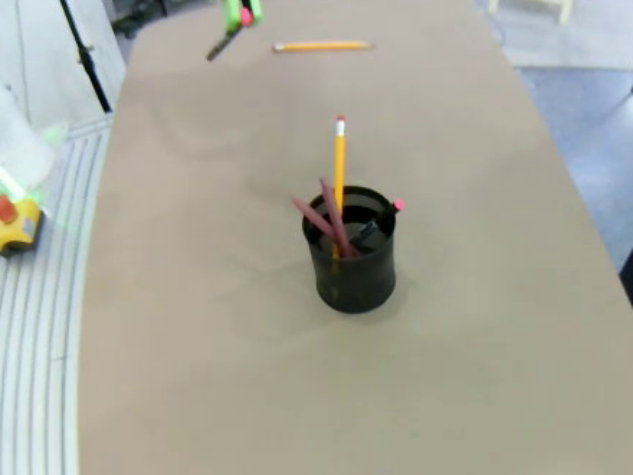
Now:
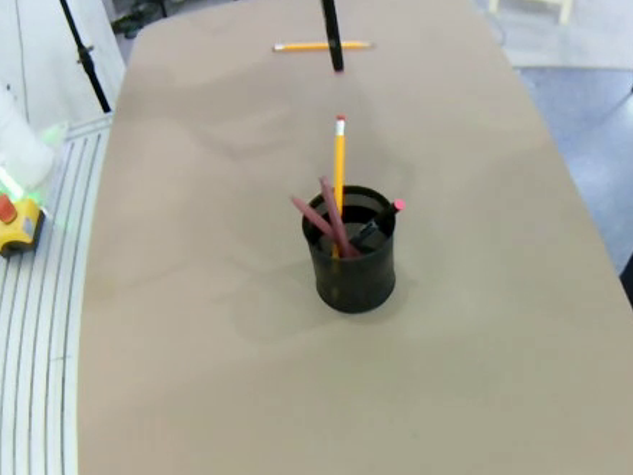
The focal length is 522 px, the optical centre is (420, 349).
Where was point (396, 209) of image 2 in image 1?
[396, 209]
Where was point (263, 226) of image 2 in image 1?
[264, 226]
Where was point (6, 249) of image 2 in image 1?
[6, 249]
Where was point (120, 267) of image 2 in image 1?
[120, 266]
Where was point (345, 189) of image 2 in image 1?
[346, 189]
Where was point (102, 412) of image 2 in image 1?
[103, 411]
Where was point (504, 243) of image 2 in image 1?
[503, 243]
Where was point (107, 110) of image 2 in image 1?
[107, 110]
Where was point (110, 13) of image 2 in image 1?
[110, 13]
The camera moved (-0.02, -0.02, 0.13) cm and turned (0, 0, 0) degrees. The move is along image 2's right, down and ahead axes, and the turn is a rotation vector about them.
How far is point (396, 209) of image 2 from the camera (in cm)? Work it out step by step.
Match in image 1: (396, 209)
Lens distortion: small
Without the rotation = (396, 209) rotated by (0, 0, 0) degrees = (396, 209)
Disparity in x = 396 - 396 = 0 px, too small to triangulate
Estimated depth ≈ 44.3 cm
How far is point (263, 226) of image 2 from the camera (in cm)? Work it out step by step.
Match in image 1: (264, 226)
Lens distortion: too large to triangulate
Estimated depth ≈ 55.6 cm
